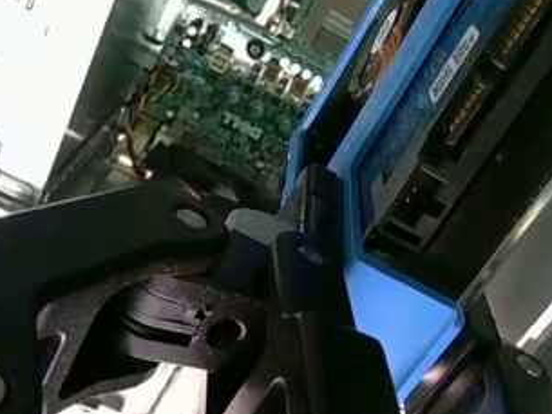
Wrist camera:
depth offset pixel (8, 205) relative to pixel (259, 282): 0.219 m
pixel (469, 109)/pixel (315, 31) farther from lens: Pixel (315, 31)
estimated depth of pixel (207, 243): 0.107 m
